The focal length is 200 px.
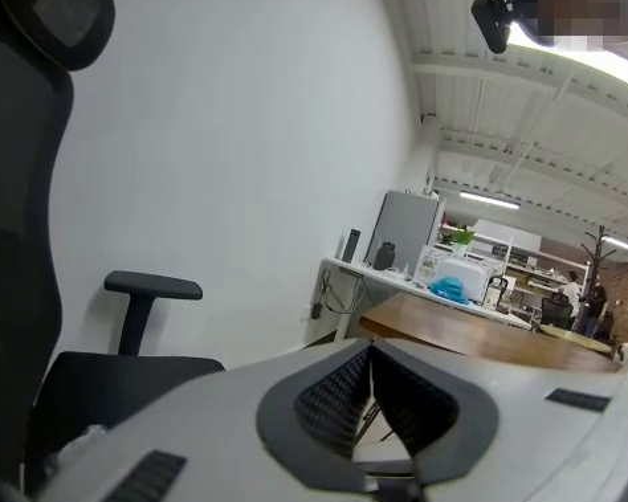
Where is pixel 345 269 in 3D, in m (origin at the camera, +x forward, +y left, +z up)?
(1.095, -0.170, -0.104)

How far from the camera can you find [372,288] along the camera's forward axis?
145.3 cm

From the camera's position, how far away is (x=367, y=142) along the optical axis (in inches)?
45.22

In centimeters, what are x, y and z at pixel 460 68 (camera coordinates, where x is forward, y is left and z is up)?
(97.5, -112.4, 156.0)

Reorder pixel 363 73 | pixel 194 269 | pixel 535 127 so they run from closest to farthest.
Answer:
pixel 194 269 < pixel 363 73 < pixel 535 127

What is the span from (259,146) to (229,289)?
1.683ft

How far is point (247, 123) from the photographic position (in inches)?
22.50

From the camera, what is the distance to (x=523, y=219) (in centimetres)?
246.5

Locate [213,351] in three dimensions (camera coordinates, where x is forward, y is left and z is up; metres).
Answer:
(0.733, 0.400, -0.386)

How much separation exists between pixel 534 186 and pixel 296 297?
3833 mm

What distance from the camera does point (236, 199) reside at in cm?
65.1

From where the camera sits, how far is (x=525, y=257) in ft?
7.883

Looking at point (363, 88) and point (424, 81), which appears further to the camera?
point (424, 81)

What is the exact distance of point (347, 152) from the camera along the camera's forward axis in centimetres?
102.6

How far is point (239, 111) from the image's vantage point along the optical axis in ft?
1.756

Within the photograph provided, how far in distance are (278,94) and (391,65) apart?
43.03 inches

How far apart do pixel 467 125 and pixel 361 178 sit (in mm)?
1946

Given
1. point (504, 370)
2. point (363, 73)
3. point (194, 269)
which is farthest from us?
point (363, 73)

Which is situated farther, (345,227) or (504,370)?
(345,227)

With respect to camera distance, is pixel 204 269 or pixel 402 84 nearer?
pixel 204 269

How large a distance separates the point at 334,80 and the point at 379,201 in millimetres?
1061

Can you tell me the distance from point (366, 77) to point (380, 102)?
0.871 ft

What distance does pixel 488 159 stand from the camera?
73.23 inches
